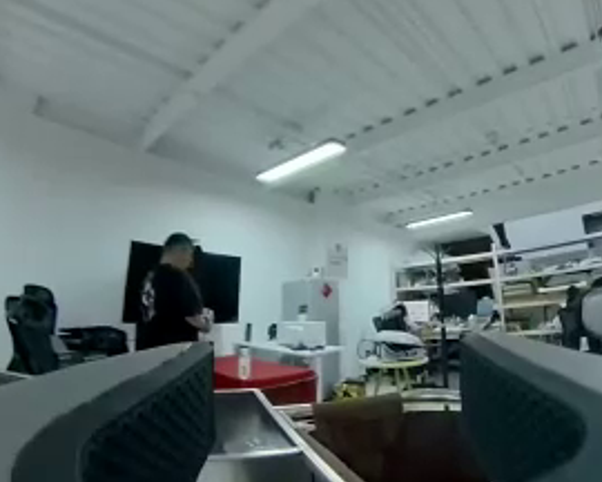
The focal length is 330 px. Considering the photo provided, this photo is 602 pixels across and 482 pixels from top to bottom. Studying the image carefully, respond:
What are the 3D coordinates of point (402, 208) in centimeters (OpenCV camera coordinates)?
(170.6, -51.8, 547.6)

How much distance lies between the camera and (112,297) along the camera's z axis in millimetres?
3177

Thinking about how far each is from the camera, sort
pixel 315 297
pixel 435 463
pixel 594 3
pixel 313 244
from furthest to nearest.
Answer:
pixel 313 244 → pixel 315 297 → pixel 594 3 → pixel 435 463

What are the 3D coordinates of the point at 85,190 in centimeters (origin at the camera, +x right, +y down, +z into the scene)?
(-211.8, -41.5, 304.9)

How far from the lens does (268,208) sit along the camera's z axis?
4.521 m

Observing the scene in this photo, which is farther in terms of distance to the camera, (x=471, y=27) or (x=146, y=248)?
(x=146, y=248)

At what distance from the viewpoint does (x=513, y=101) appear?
2.577m

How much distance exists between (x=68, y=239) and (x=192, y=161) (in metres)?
1.596

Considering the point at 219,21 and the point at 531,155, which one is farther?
the point at 531,155

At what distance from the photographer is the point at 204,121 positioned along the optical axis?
3124 mm

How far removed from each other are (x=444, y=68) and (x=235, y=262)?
2.885 meters

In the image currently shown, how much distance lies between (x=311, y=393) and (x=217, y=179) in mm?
2640

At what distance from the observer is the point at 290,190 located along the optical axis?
4.788m

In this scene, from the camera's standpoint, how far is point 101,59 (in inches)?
88.55

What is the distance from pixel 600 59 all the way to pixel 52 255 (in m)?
4.904

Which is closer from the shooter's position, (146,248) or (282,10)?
(282,10)

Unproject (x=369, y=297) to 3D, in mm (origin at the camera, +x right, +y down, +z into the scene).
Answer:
(1102, 961, 5518)

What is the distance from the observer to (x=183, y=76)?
8.269 feet

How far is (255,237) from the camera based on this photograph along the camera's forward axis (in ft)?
14.284

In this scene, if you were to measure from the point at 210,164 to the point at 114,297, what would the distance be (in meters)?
1.835

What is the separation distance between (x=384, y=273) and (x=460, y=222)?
156.4 cm

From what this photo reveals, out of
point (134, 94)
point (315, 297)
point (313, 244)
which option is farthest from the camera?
point (313, 244)

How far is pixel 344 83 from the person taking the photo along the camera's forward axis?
8.375 ft
